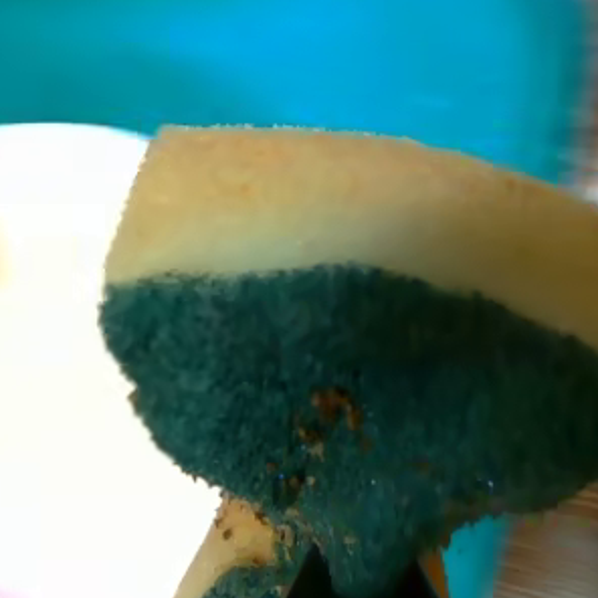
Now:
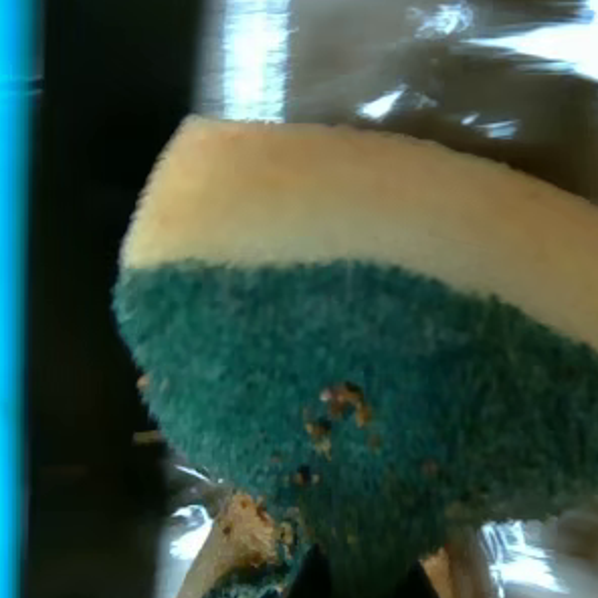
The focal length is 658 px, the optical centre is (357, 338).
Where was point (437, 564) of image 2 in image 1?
on the gripper
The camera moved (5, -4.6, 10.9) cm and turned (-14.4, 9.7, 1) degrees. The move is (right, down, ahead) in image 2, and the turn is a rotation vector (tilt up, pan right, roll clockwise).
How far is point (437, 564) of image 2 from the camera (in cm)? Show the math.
Match in image 1: it moves with the camera, so can't triangulate
Depth ≈ 8.6 cm
